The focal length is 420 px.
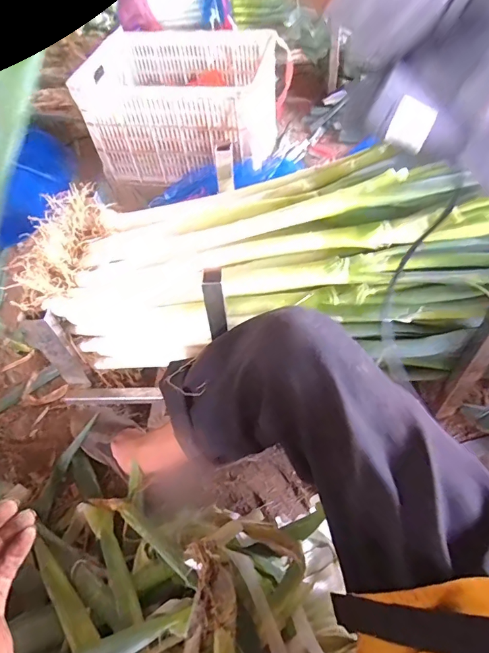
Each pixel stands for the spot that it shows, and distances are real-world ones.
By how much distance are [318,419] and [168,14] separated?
1.563m

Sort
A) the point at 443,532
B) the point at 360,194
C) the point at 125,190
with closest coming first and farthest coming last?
the point at 443,532
the point at 360,194
the point at 125,190

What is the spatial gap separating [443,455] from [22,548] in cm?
39.5

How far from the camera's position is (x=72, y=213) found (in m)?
0.716

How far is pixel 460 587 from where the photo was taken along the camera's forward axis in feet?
1.195

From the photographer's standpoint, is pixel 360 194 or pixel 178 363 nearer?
pixel 360 194

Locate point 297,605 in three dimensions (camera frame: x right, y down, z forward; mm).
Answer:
(70, 369, 560)

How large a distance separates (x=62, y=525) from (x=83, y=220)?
554 millimetres

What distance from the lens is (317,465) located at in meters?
0.438

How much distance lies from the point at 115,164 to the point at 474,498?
1309 mm

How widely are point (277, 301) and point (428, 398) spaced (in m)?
0.463

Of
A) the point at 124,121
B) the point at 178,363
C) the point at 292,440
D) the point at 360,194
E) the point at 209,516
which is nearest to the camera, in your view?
the point at 292,440

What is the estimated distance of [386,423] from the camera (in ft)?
1.344

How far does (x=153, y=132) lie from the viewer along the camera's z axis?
1228 millimetres

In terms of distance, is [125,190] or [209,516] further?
[125,190]

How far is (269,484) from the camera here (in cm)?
77.9

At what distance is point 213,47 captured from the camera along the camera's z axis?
52.91 inches

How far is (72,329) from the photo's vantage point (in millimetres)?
626

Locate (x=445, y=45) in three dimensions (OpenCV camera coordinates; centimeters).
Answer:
(10.0, -14.0, 21.1)

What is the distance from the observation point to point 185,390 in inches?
23.34

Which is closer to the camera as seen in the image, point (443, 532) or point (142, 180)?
point (443, 532)

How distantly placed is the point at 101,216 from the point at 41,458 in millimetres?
495

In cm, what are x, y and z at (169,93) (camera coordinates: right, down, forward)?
(-20.2, -62.8, 114.2)
